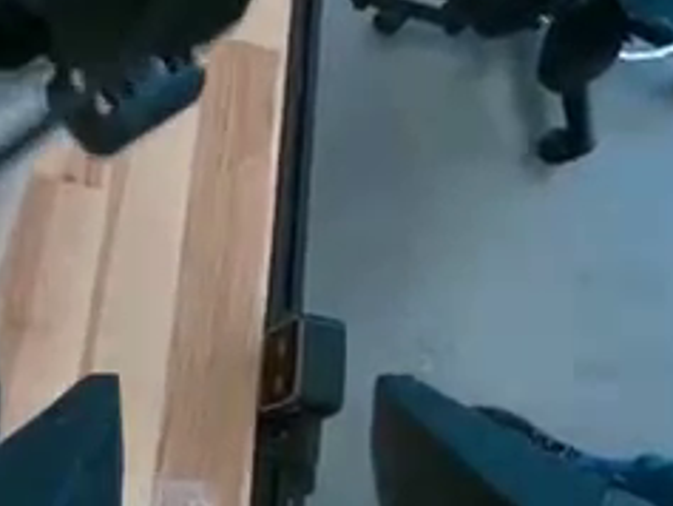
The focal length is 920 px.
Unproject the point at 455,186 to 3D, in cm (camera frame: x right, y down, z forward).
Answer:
(18.7, -11.0, 157.6)

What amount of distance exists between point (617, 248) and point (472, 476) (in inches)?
64.47

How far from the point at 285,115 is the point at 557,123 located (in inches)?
48.44

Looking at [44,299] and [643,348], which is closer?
[44,299]

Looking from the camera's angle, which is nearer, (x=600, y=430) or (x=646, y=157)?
(x=600, y=430)

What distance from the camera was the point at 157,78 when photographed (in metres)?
0.32

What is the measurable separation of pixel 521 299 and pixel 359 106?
40.7 cm

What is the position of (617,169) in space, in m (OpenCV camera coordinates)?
(0.479, -0.146, 1.719)

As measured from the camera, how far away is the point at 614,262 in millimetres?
1643

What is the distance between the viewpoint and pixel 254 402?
1.582 feet

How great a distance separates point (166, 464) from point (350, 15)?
128.3 cm

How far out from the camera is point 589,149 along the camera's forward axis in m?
1.66

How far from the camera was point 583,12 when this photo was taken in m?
1.52

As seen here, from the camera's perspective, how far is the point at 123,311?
468mm

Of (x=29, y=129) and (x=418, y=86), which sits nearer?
(x=29, y=129)

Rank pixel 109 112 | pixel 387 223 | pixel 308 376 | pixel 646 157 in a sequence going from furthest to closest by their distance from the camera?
pixel 646 157, pixel 387 223, pixel 308 376, pixel 109 112

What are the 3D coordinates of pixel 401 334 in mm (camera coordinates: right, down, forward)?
(92, 124, 1441)

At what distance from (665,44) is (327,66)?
1.907 feet

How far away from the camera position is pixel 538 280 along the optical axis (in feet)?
5.15

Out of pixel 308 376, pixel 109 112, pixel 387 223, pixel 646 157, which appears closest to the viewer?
pixel 109 112

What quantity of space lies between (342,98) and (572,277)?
0.48 metres

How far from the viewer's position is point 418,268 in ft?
4.90

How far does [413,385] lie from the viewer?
0.10 metres
